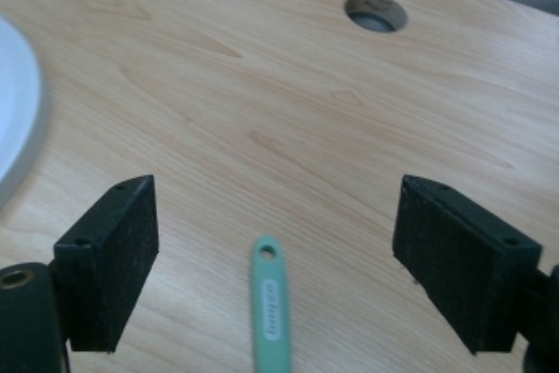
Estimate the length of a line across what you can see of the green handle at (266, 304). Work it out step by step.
True size ≈ 1.5 cm
Edge pixels: (252, 305), (288, 303)
Size in the image = √((288 - 252)² + (305 - 303)²) = 36 px
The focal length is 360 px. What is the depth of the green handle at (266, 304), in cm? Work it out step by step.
Distance from the camera = focal length × true size / size in the image = 360 × 1.5 / 36 = 15.0 cm
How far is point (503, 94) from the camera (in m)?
0.24
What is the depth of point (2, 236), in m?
0.16
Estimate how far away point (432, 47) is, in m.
0.26
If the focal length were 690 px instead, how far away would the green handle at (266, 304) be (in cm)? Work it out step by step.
Distance from the camera = focal length × true size / size in the image = 690 × 1.5 / 36 = 28.8 cm
